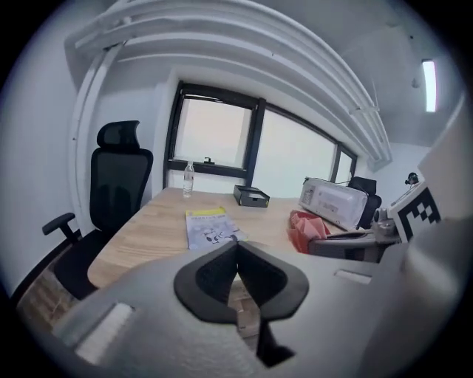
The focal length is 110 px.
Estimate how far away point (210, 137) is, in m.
1.15
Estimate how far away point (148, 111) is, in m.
0.65
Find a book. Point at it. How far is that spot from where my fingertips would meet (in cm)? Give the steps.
Where the fingertips would meet: at (243, 238), depth ~ 11.0 cm
Book: at (208, 225), depth ~ 41.0 cm
Forward = object depth - fingertip depth = 41.0 - 11.0 = 30.0 cm
Right of the fingertips ~ -11.3 cm
Down from the fingertips ~ 9.4 cm
Total distance = sqrt(forward**2 + right**2 + down**2) = sqrt(30.0**2 + (-11.3)**2 + 9.4**2) = 33.4 cm
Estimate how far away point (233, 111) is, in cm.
112.6
